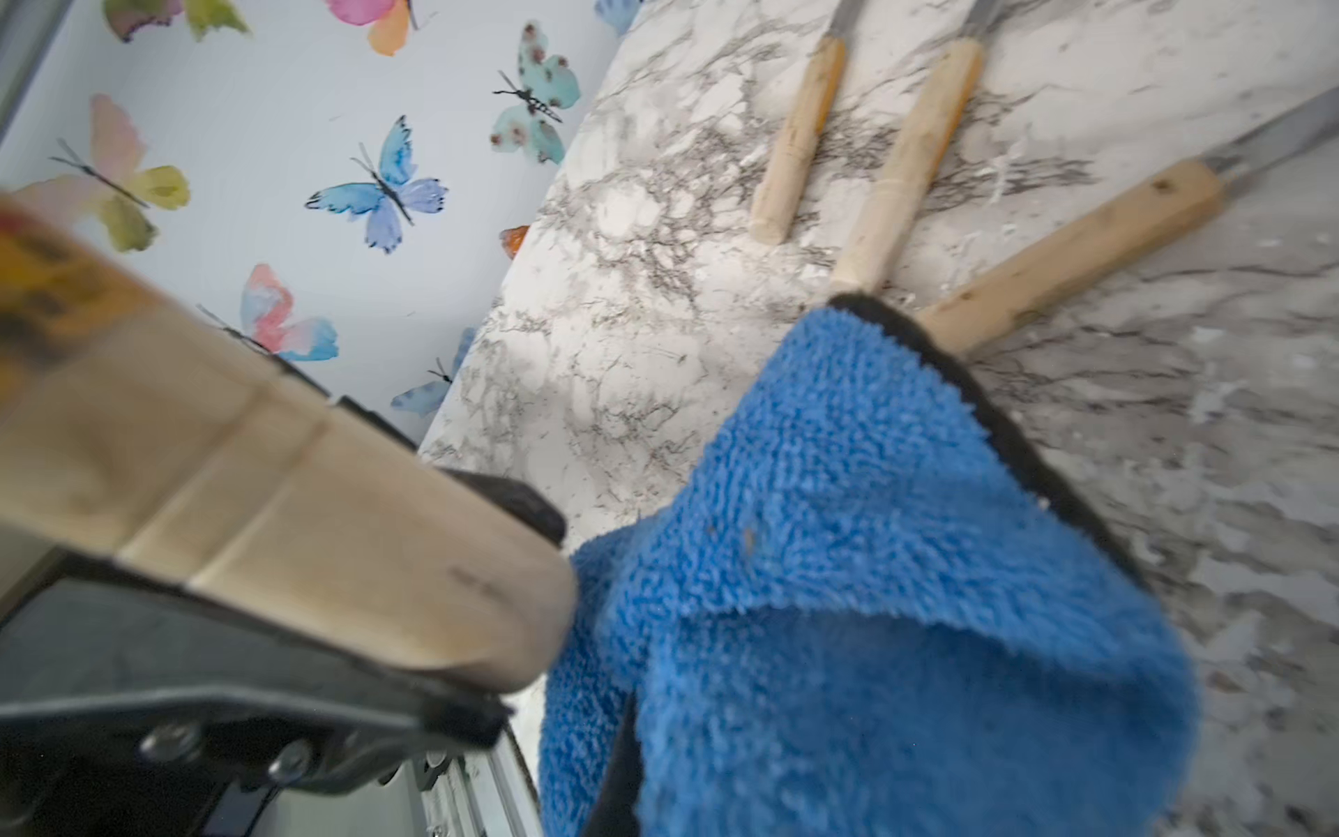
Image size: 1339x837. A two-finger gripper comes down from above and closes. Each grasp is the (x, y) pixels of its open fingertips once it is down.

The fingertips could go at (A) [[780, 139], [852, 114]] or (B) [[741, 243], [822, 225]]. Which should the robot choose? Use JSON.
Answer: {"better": "A", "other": "off_balance"}

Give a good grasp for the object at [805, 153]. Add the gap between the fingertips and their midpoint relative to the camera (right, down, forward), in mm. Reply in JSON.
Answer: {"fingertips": [[784, 114], [852, 139]], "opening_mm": 71, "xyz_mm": [89, -168, 291]}

